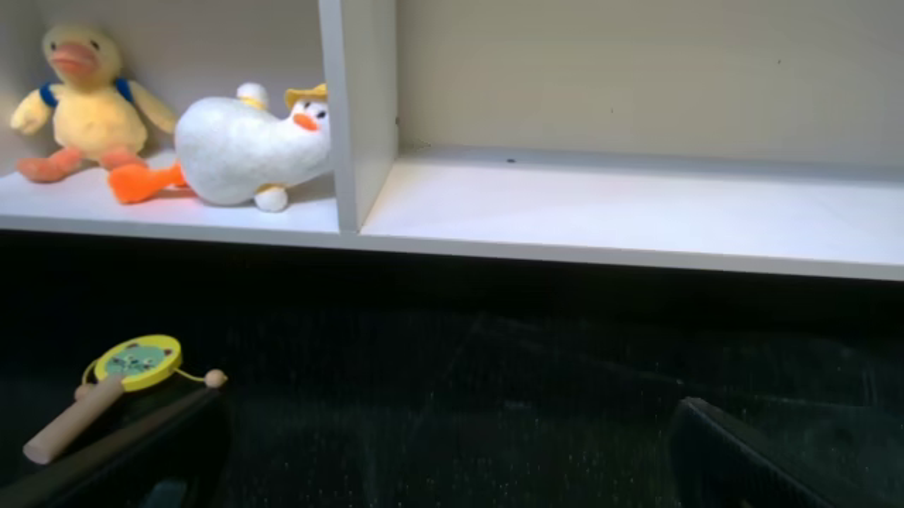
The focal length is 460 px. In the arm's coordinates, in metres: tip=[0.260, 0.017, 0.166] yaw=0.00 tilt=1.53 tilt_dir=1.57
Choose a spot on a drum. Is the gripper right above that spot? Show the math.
Drum: pixel (120, 374)
Going straight down, the gripper lands: below the image
Gap right in the image ≈ -0.215 m
Gap up in the image ≈ 0.141 m
Image right, in the arm's axes = (cos(yaw), sin(yaw)) = (cos(0.00), sin(0.00)) = (1.000, 0.000)
Image up, in the arm's axes = (-sin(yaw), cos(yaw)) = (0.000, 1.000)
Move = gap right · image right + gap up · image up = -0.215 · (1.000, 0.000) + 0.141 · (0.000, 1.000) = (-0.215, 0.141) m
New position = tip + move = (0.260, 0.017) + (-0.215, 0.141) = (0.045, 0.158) m
Length of the move = √((-0.215)² + 0.141²) = 0.257 m
Lined up (within 0.02 m)? 0.257 ≥ 0.02, so no
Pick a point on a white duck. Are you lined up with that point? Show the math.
White duck: pixel (254, 148)
Going straight down, the gripper lands: below the image
Gap right in the image ≈ -0.137 m
Gap up in the image ≈ 0.234 m
Image right, in the arm's axes = (cos(yaw), sin(yaw)) = (cos(0.00), sin(0.00)) = (1.000, 0.000)
Image up, in the arm's axes = (-sin(yaw), cos(yaw)) = (0.000, 1.000)
Move = gap right · image right + gap up · image up = -0.137 · (1.000, 0.000) + 0.234 · (0.000, 1.000) = (-0.137, 0.234) m
New position = tip + move = (0.260, 0.017) + (-0.137, 0.234) = (0.123, 0.251) m
Length of the move = √((-0.137)² + 0.234²) = 0.271 m
Lined up (within 0.02 m)? 0.271 ≥ 0.02, so no
